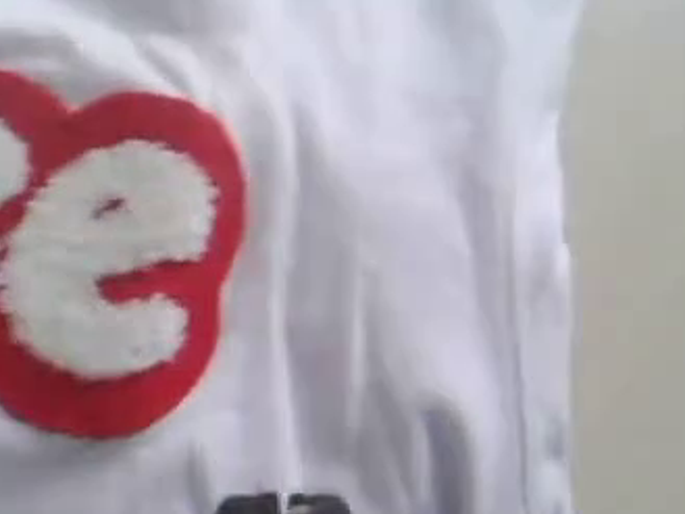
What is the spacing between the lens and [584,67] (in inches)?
11.49

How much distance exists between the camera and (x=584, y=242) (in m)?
0.281

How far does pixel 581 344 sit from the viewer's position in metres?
0.274

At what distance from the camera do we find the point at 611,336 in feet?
0.911

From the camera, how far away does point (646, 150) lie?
29.3 centimetres

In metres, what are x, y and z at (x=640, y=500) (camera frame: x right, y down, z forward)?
(0.077, 0.063, 0.271)

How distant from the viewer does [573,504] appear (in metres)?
0.264

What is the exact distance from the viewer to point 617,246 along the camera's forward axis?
0.932 ft

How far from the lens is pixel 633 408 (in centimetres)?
27.6

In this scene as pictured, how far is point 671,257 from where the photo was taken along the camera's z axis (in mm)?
289
